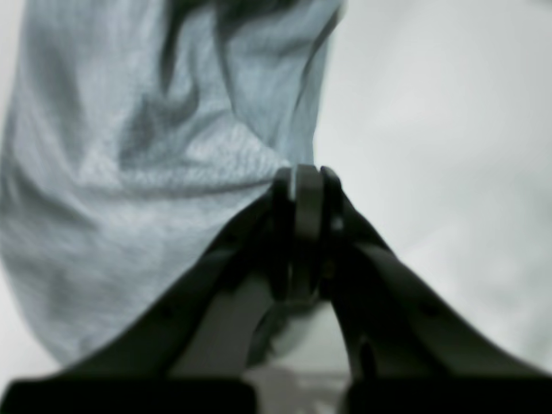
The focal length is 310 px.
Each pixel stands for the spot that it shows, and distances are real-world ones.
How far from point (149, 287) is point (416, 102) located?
0.180 metres

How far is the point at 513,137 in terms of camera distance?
0.169 m

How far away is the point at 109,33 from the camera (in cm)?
17.6

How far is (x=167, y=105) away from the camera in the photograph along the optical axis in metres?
0.175

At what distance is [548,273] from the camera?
16.7cm

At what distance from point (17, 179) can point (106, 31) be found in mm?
94

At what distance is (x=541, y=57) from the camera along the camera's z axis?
16.7 centimetres

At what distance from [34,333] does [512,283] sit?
26.7 cm

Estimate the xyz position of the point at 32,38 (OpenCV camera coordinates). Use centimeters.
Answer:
(-13.1, -9.1, 17.8)

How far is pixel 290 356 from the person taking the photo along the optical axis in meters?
0.172

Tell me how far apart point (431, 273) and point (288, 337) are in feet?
0.287

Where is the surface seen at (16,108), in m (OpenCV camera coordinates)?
(-0.138, -0.053, 0.177)

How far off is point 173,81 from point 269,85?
52 mm

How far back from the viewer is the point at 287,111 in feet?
0.576

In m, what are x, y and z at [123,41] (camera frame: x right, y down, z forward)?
(-0.082, -0.089, 0.175)

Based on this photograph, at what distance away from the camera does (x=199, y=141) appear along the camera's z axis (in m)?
0.175

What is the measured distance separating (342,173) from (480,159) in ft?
0.261

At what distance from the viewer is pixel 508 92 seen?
0.553ft
